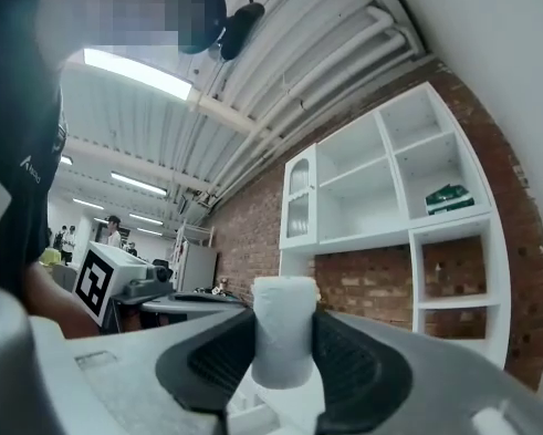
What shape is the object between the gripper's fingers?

Roughly cylindrical

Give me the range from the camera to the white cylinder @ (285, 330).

approximately 9 cm

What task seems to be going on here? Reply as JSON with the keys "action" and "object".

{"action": "gripping or holding", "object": "white cylindrical item"}

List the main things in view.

Gripper, white shelving, brick wall, ceiling lights, pipes, people, table

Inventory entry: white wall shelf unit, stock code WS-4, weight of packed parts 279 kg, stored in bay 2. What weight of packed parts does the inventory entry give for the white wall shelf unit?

279 kg

